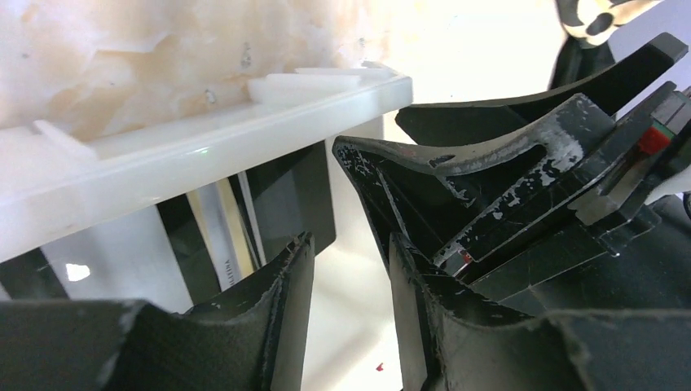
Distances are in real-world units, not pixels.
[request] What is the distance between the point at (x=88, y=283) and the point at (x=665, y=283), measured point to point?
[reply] 19 cm
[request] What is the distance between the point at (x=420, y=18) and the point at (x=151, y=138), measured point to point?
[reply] 20 cm
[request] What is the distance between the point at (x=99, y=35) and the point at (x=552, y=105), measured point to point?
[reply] 17 cm
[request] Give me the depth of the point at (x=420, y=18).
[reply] 25 cm
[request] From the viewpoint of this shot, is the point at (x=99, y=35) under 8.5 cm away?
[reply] nope
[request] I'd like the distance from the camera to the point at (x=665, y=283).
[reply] 10 cm
